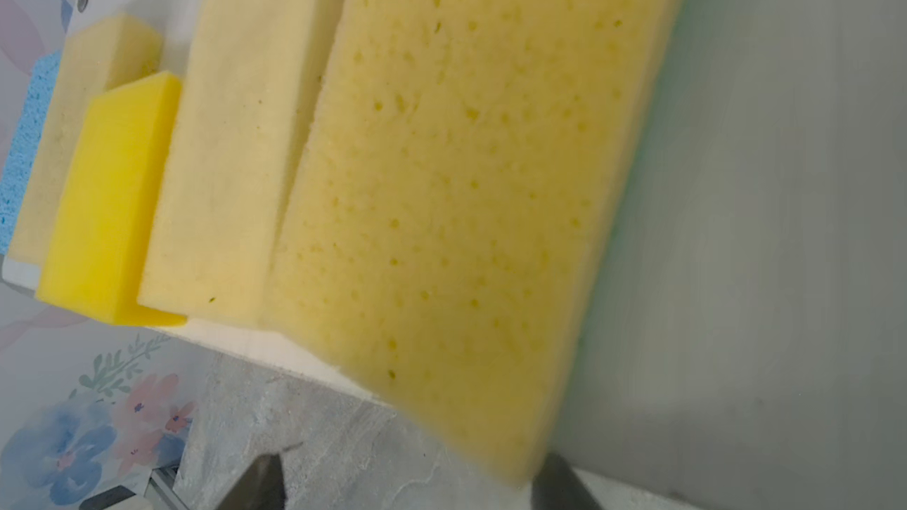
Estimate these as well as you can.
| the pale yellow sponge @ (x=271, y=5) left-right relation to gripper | left |
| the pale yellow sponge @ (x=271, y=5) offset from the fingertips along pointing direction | 10.2 centimetres |
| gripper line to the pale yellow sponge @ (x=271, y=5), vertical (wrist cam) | up by 7.5 centimetres |
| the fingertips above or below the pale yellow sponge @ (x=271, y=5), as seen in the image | below |
